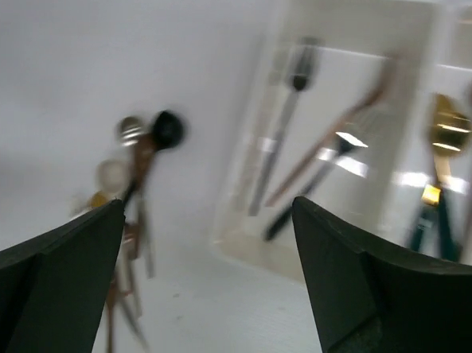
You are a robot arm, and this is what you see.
the dark-headed fork seen at (300, 70) distance to camera (centimeters) = 37
the teal-handled spoon seen at (444, 130) lateral side vs the fingertips = right
the teal-handled spoon seen at (444, 130) along-axis distance ahead of gripper (centimeters) = 15
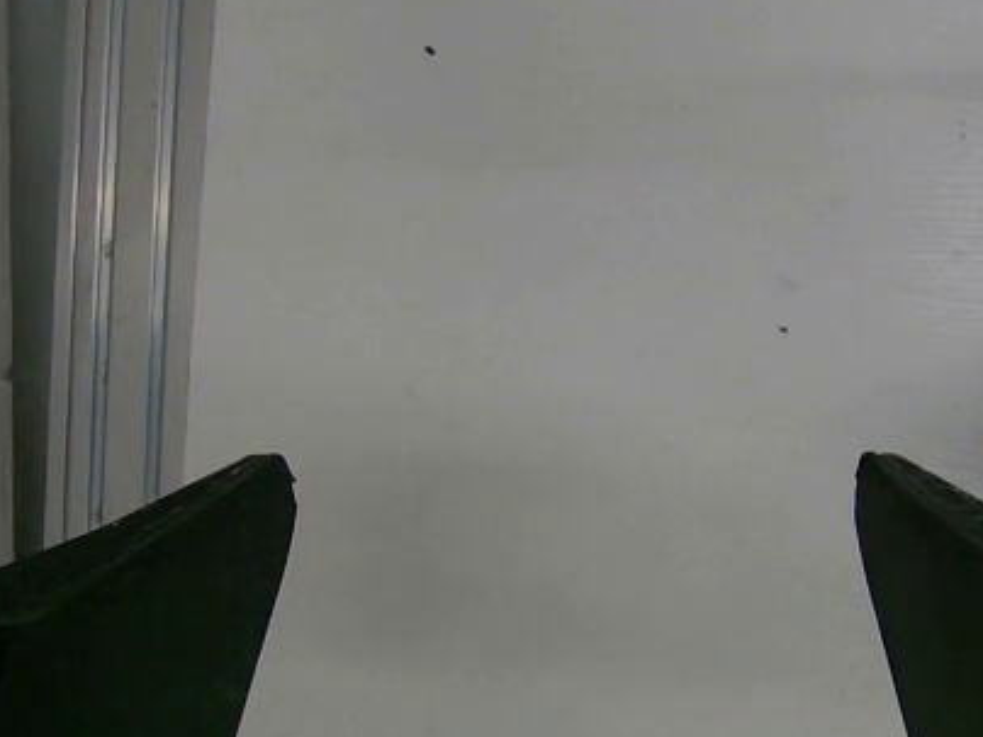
the metal rail seen at (98, 139) distance to camera (centimeters) = 43
the metal rail seen at (98, 139) lateral side vs the fingertips = left
